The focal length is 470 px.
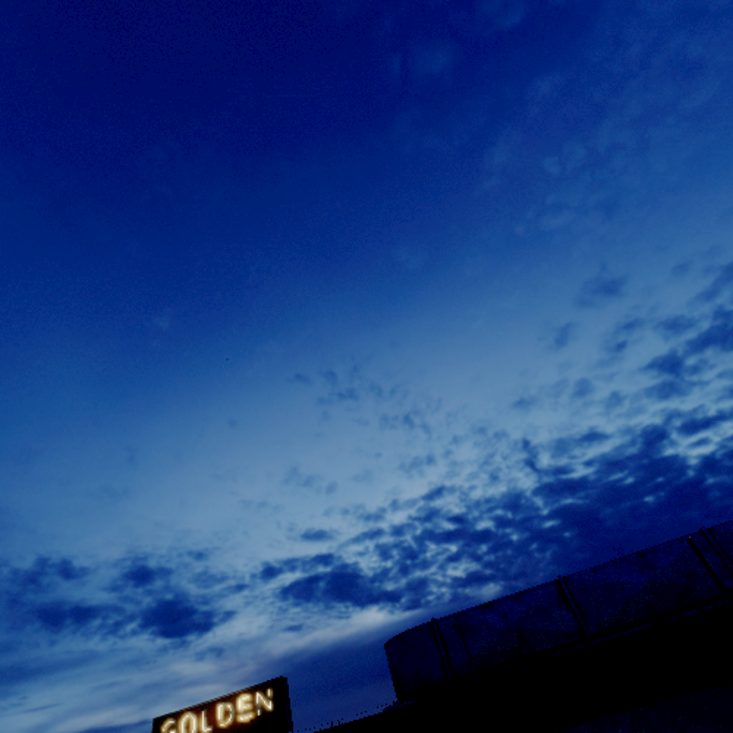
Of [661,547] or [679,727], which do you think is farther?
[661,547]

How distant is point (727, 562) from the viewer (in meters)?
3.11

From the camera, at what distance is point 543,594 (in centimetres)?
338

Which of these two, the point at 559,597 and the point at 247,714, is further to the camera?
the point at 247,714

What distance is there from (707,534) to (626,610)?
76 centimetres

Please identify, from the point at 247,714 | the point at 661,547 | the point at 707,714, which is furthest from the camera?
the point at 247,714

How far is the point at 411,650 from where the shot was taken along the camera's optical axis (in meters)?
3.52

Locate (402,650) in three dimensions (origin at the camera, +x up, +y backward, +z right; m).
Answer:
(-2.27, -3.57, 0.27)

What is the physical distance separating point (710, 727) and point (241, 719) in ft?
56.6

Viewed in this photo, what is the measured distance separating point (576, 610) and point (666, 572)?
0.64 metres

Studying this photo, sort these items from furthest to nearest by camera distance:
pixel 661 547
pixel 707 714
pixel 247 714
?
pixel 247 714 > pixel 661 547 > pixel 707 714

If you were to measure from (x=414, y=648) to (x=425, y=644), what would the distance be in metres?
0.11

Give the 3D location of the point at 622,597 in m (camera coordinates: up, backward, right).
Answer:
(-1.62, -3.21, 1.74)

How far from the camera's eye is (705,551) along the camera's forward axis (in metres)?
3.20

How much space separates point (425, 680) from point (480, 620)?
60 cm

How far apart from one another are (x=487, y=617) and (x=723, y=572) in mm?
1557

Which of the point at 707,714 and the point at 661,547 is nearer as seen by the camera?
the point at 707,714

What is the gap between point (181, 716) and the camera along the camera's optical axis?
15414 mm

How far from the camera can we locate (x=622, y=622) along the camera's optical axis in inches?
123

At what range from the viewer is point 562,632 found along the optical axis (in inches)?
127

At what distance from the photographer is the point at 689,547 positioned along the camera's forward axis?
10.6 ft

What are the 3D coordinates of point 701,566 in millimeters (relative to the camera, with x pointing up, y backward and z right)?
(-1366, -3160, 2220)

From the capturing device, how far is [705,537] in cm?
325
